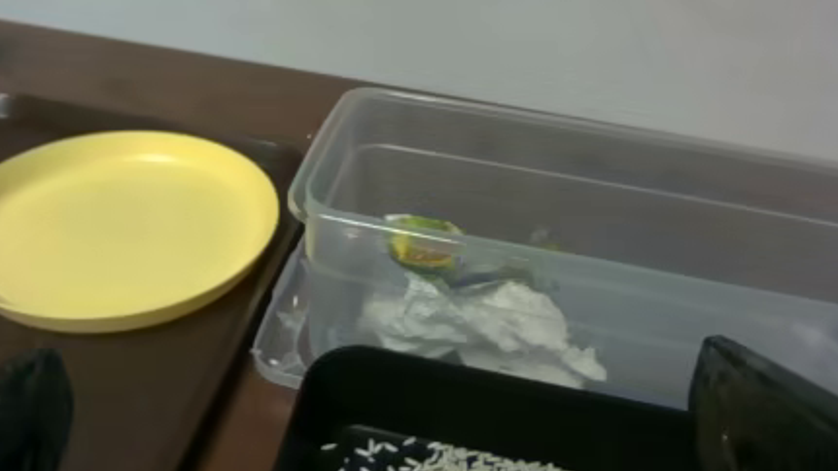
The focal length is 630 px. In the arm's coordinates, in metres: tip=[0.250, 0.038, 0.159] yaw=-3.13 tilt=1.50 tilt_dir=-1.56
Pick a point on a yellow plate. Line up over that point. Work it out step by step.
Yellow plate: at (107, 230)
Going straight down, the gripper lands: below the image
Error right in the image ≈ -0.147 m
Error up in the image ≈ 0.247 m
Image right, in the arm's axes = (cos(yaw), sin(yaw)) = (cos(-3.13), sin(-3.13)) = (-1.000, -0.012)
Image up, in the arm's axes = (-sin(yaw), cos(yaw)) = (0.012, -1.000)
Move = error right × image right + error up × image up = -0.147 × (-1.000, -0.012) + 0.247 × (0.012, -1.000) = (0.150, -0.245) m
New position = tip + move = (0.250, 0.038) + (0.150, -0.245) = (0.400, -0.207) m
Length of the move = √(0.150² + (-0.245)²) = 0.287 m
Already lined up (within 0.02 m)? 0.287 ≥ 0.02, so no
